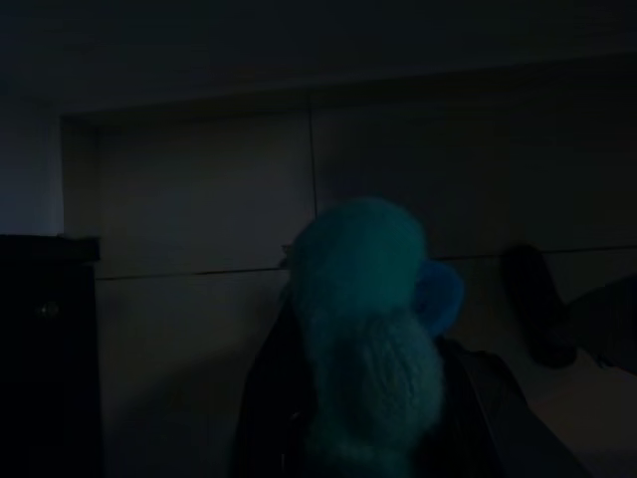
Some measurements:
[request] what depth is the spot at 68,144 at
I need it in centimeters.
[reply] About 63.6 centimeters.
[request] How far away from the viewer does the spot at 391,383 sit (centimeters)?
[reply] About 6.3 centimeters.
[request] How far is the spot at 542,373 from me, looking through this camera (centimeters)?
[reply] About 59.3 centimeters.
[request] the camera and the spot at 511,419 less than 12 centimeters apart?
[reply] Yes.
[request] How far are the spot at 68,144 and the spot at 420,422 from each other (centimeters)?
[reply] About 73.3 centimeters.
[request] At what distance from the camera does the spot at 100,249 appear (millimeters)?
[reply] About 691 millimeters.
